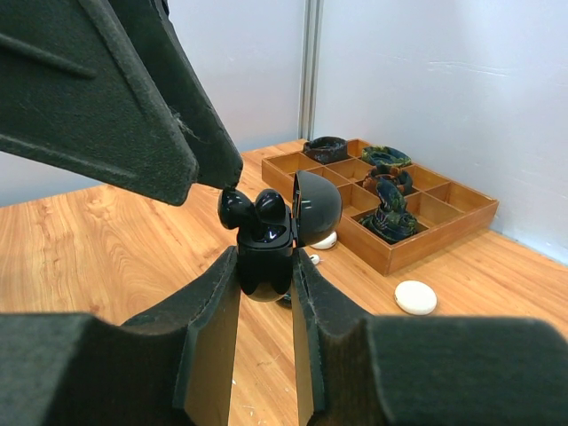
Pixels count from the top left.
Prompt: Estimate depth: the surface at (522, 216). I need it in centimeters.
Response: 57.1 centimeters

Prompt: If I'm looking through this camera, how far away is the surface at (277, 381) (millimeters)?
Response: 343 millimeters

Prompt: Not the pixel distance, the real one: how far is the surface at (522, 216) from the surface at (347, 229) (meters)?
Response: 0.307 meters

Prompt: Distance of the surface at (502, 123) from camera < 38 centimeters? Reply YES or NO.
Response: NO

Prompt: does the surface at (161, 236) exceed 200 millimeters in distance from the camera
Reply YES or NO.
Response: YES

